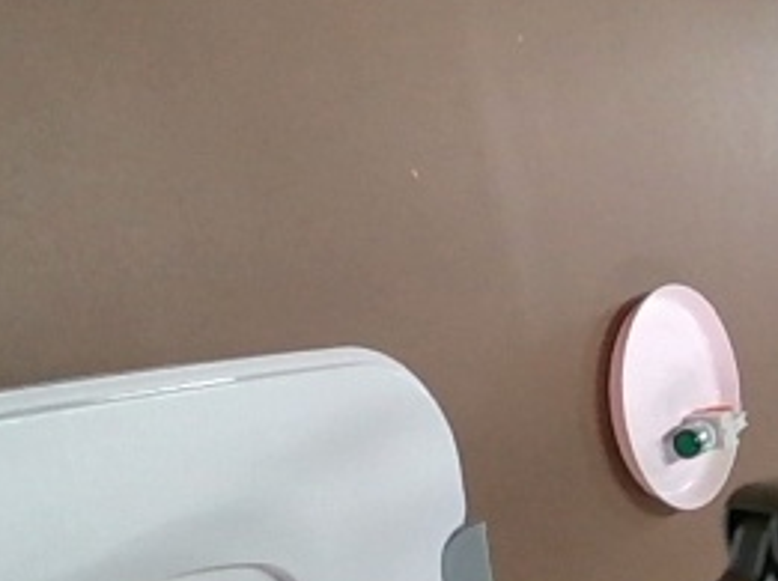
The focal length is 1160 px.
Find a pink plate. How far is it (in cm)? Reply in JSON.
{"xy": [672, 370], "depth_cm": 94.8}
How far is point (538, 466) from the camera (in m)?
0.815
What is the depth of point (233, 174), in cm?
62.6
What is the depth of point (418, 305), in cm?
73.2
